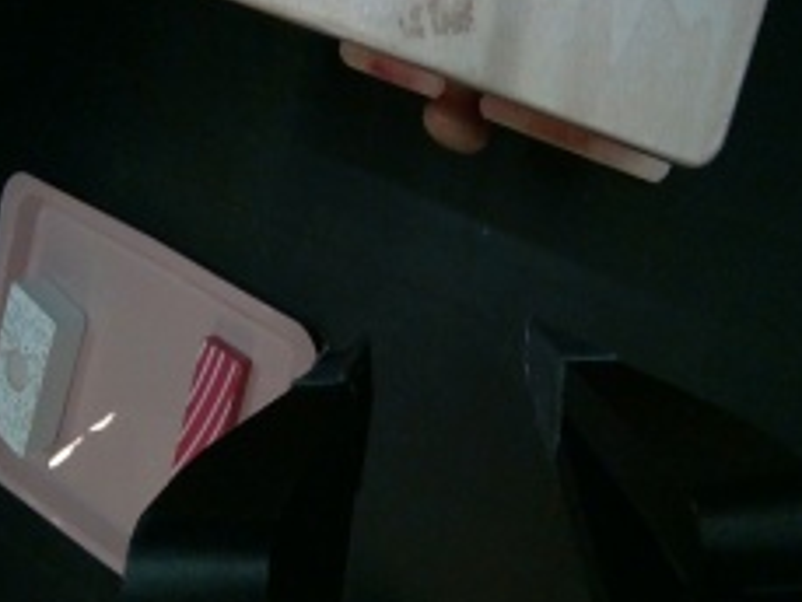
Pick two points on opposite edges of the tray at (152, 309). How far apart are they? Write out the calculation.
Physical size ≈ 16.9 cm
Edge pixels: (28, 504), (170, 255)
Size in pixels = √((170 − 28)² + (504 − 255)²) = 287 px
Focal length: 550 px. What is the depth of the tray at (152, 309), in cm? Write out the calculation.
Distance = focal length × physical size / size in pixels = 550 × 16.9 / 287 = 32.4 cm
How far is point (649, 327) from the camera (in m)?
0.226
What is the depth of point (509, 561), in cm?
25.2
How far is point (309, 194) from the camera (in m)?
0.270
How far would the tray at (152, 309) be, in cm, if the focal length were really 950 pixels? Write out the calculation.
Distance = focal length × physical size / size in pixels = 950 × 16.9 / 287 = 55.9 cm
